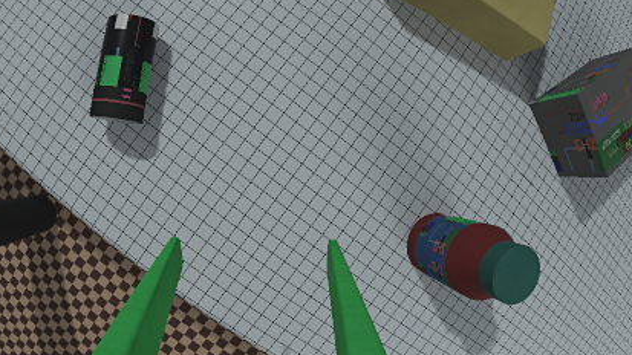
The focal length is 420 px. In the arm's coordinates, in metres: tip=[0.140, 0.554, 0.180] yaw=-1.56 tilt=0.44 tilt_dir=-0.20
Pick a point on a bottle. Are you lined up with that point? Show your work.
Bottle: at (473, 257)
Going straight down, the gripper lands at: (248, 211)
Offset right in the image: about 0.110 m
Offset up in the image: about -0.017 m
Image right, in the arm's axes = (cos(yaw), sin(yaw)) = (cos(-1.56), sin(-1.56)) = (0.011, -1.000)
Image up, in the arm's axes = (-sin(yaw), cos(yaw)) = (1.000, 0.011)
Move = offset right * image right + offset up * image up = 0.110 * (0.011, -1.000) + (-0.017) * (1.000, 0.011) = (-0.016, -0.110) m
Goal = tip + move = (0.140, 0.554) + (-0.016, -0.110) = (0.124, 0.444) m
Distance to move = sqrt((-0.016)^2 + (-0.110)^2) = 0.111 m
Lined up (within 0.02 m)? 0.111 >= 0.02, so no
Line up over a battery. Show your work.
Battery: at (124, 69)
Going straight down, the gripper lands at: (248, 211)
Offset right in the image: about -0.071 m
Offset up in the image: about 0.082 m
Image right, in the arm's axes = (cos(yaw), sin(yaw)) = (cos(-1.56), sin(-1.56)) = (0.011, -1.000)
Image up, in the arm's axes = (-sin(yaw), cos(yaw)) = (1.000, 0.011)
Move = offset right * image right + offset up * image up = -0.071 * (0.011, -1.000) + 0.082 * (1.000, 0.011) = (0.081, 0.072) m
Goal = tip + move = (0.140, 0.554) + (0.081, 0.072) = (0.221, 0.626) m
Distance to move = sqrt(0.081^2 + 0.072^2) = 0.108 m
Already lined up (within 0.02 m)? 0.108 >= 0.02, so no
